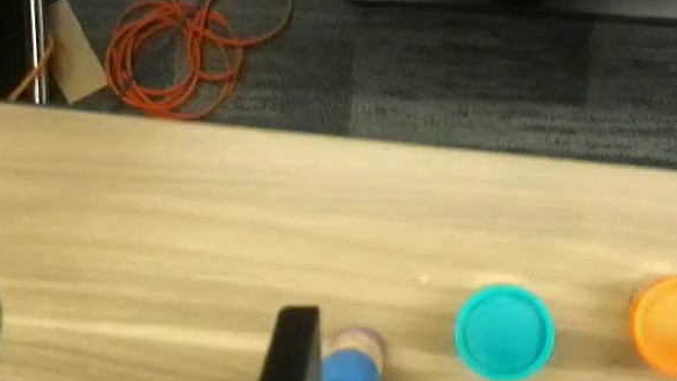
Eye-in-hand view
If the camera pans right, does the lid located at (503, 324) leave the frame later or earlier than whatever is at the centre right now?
Later.
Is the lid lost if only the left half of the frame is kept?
Yes.
